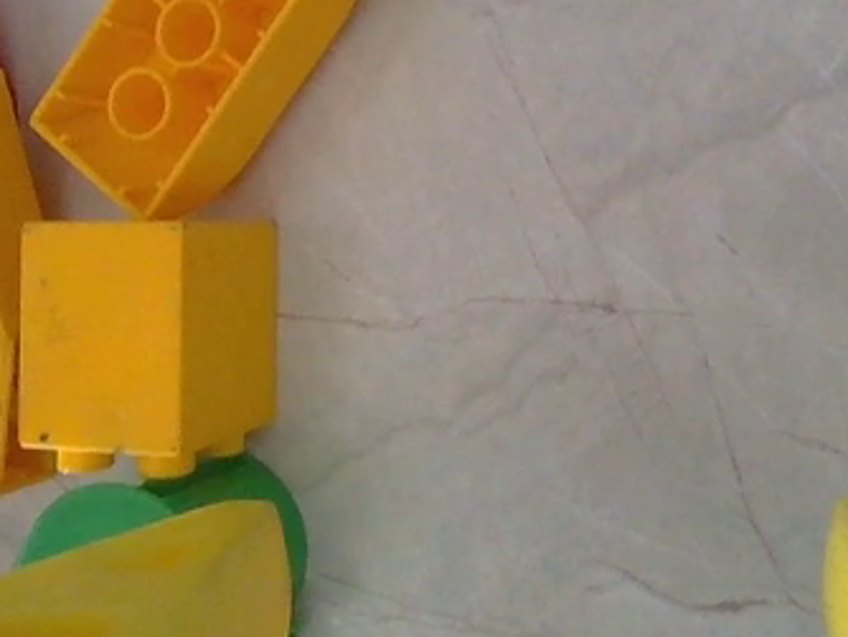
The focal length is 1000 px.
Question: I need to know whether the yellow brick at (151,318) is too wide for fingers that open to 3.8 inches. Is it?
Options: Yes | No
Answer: No

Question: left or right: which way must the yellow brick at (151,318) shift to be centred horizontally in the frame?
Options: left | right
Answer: right

